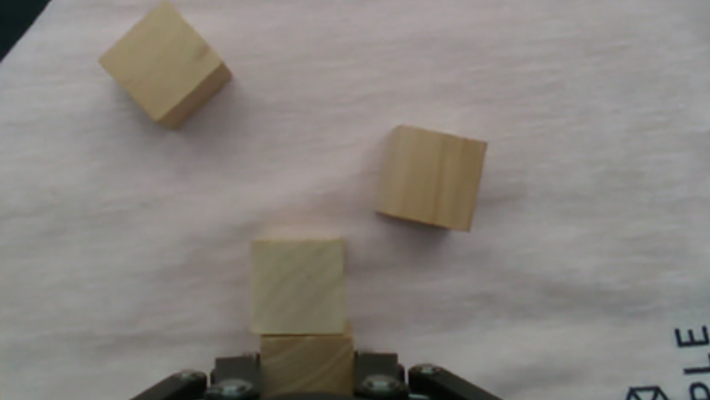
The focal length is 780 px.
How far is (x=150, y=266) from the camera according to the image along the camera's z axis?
10.94 inches

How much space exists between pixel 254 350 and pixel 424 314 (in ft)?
0.204

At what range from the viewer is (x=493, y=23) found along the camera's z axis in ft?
0.927

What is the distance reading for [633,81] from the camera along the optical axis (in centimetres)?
28.4

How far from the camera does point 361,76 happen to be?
0.281m

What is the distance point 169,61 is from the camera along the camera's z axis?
25.0 centimetres

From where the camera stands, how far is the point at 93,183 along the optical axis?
0.277 metres

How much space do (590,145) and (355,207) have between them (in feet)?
0.286

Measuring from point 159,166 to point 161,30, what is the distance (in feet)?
0.172

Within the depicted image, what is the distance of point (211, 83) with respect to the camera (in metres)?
0.262

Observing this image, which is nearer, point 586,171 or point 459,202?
point 459,202

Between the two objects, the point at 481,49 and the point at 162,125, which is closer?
the point at 162,125

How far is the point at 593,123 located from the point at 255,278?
0.133 metres

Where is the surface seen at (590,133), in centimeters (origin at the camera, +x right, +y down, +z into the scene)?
(8.5, -2.4, 28.4)

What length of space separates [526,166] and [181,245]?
12.7 cm

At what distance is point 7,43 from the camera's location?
0.276m

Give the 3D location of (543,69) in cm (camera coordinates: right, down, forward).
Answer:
(6.8, -4.7, 28.3)

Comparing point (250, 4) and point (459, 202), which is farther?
point (250, 4)

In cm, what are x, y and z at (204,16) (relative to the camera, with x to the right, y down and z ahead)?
(-5.5, -6.7, 27.9)

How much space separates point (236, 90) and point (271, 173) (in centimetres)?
3.3

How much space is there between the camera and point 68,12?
10.90 inches
